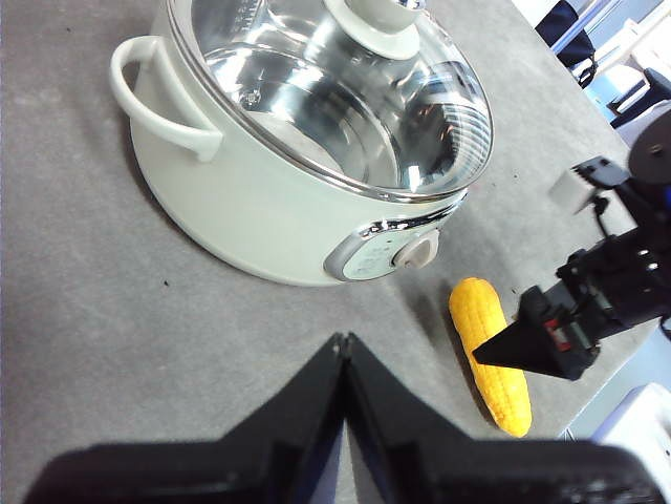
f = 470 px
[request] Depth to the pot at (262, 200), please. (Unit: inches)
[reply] approximately 10.8 in
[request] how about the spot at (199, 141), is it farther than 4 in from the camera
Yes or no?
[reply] yes
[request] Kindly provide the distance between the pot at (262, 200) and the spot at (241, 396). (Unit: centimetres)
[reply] approximately 13.3 cm
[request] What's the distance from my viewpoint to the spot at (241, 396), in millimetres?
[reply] approximately 315 mm
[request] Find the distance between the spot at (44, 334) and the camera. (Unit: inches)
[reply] approximately 11.0 in
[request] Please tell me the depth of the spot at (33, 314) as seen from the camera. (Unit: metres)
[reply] approximately 0.281 m
